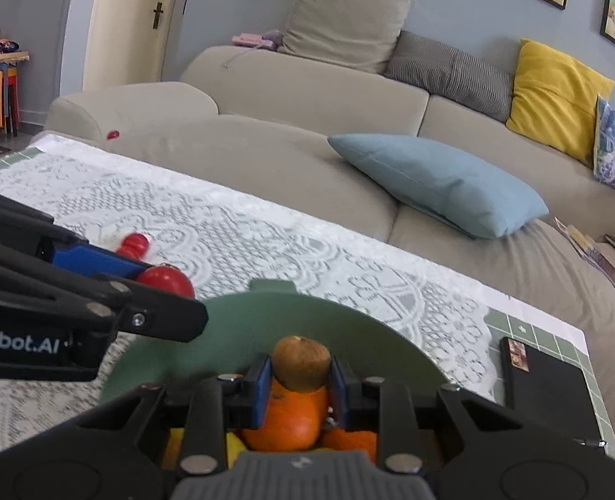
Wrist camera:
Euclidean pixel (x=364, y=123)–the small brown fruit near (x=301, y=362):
115 cm
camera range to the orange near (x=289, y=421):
17 cm
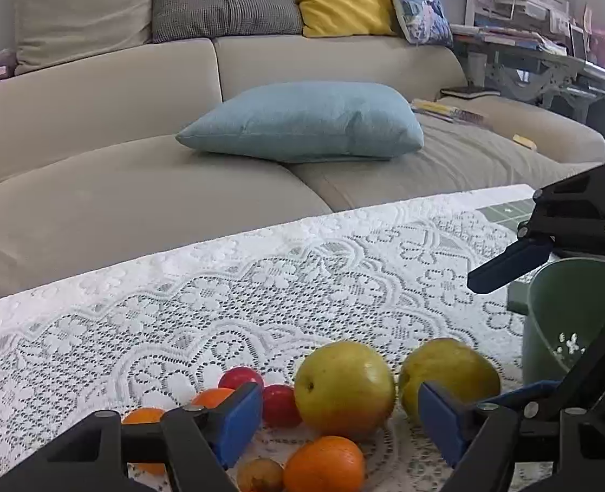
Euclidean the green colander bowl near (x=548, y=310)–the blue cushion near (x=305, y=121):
54 cm
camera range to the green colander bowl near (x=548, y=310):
29 cm
